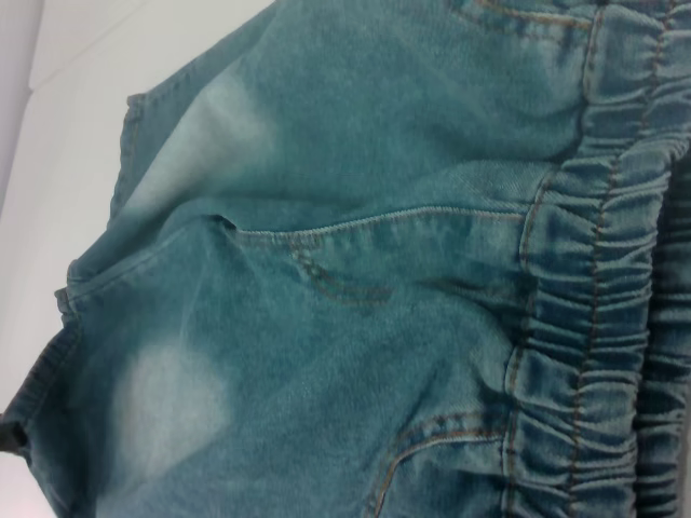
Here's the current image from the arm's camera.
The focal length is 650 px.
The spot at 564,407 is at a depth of 0.228 meters.
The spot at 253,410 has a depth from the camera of 0.347 meters.
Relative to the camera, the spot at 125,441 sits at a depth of 0.459 meters.
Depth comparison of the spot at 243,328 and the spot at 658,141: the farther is the spot at 243,328.
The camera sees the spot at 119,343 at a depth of 0.494 meters.
